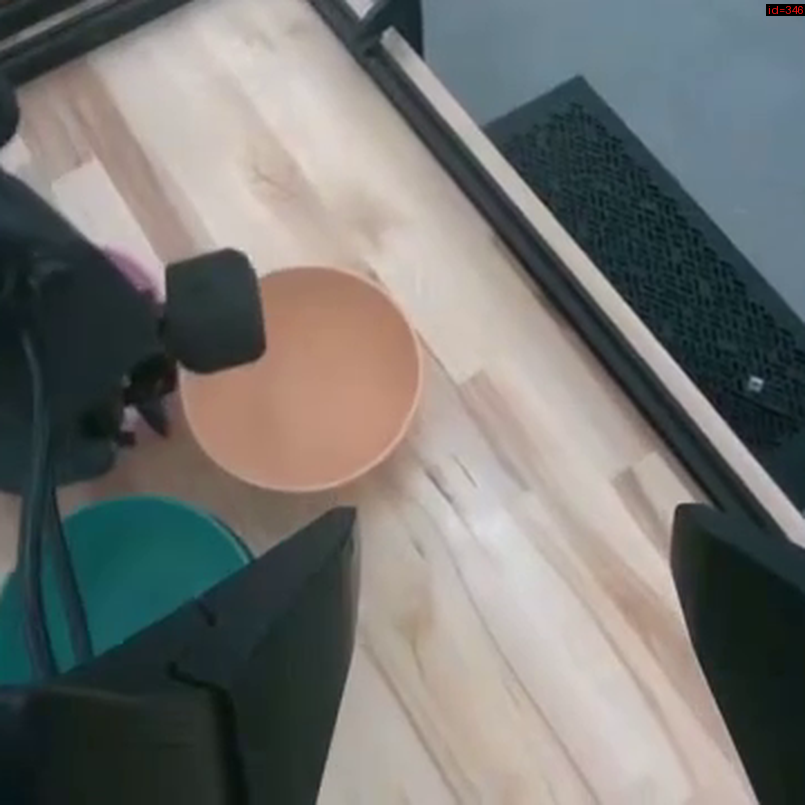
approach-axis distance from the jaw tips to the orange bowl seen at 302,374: 398 mm
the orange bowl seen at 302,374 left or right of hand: left
